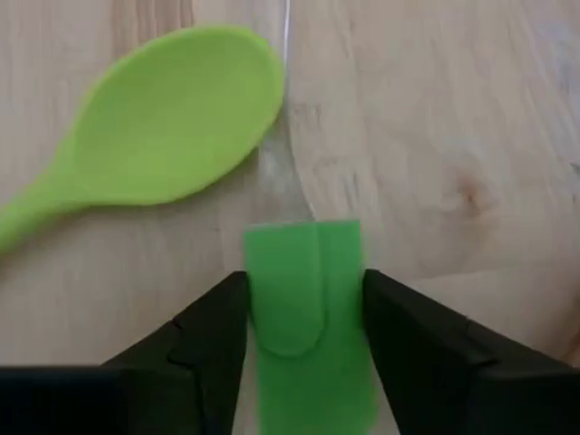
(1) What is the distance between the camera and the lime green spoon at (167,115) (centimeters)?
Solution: 10.8 cm.
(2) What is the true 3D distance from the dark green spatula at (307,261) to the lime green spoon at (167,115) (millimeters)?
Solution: 56 mm.
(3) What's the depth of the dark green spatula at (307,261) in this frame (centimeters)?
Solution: 10.1 cm.
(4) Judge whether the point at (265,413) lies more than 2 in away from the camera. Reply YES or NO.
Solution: YES.
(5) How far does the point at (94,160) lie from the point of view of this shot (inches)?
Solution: 4.1 in.
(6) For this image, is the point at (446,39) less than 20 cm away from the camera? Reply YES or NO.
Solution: YES.
